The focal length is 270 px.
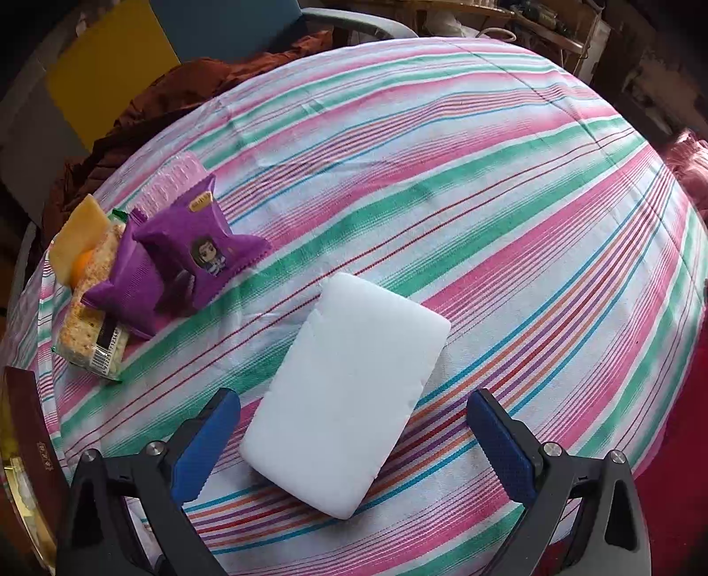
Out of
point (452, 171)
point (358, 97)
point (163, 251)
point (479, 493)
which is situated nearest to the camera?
point (479, 493)

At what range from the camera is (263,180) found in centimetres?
16.9

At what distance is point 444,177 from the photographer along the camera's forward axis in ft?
0.501

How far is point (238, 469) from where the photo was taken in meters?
0.113

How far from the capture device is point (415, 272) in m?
0.136

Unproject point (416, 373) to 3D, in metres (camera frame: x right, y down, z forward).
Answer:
(0.025, 0.024, 0.103)

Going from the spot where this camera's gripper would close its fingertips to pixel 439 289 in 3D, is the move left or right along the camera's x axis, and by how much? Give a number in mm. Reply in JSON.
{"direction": "right", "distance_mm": 42}

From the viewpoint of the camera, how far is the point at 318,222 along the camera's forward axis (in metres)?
0.152

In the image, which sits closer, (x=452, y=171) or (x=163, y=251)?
(x=163, y=251)

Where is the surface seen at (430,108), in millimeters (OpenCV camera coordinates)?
(66, -170, 176)

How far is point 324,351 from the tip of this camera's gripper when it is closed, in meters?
0.031

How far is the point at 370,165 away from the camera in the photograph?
16.1cm

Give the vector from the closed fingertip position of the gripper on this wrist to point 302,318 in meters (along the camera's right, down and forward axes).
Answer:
(-0.026, -0.032, 0.006)

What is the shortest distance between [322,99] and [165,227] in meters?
0.184

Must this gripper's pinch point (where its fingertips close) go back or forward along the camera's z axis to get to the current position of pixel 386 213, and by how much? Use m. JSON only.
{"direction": "forward", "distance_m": 0.019}

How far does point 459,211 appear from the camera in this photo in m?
0.144

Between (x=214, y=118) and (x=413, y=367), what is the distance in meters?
0.305

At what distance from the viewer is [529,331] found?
0.118 metres

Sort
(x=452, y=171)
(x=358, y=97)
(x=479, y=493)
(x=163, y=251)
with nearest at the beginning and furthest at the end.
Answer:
(x=479, y=493) → (x=163, y=251) → (x=452, y=171) → (x=358, y=97)

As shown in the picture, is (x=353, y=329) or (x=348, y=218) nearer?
(x=353, y=329)

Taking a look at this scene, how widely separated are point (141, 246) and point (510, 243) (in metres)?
0.209

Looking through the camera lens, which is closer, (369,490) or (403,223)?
(369,490)

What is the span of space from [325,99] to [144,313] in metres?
0.228

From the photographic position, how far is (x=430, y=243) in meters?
0.140

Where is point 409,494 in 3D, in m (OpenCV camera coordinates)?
(0.026, 0.084, 0.102)

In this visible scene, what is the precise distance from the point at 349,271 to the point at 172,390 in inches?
4.93
